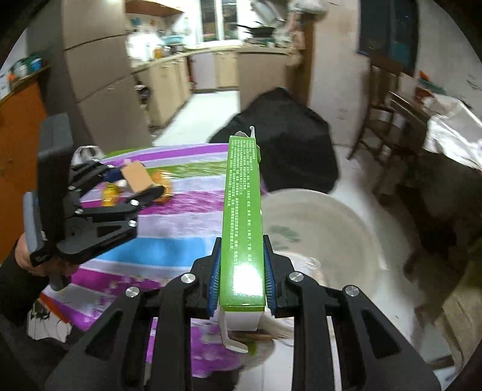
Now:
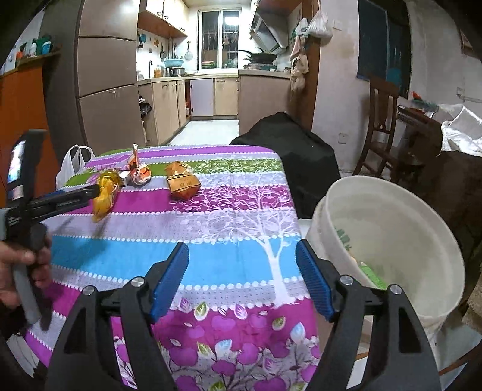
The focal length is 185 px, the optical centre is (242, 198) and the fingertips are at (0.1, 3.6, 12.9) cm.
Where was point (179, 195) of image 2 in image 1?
[158, 200]
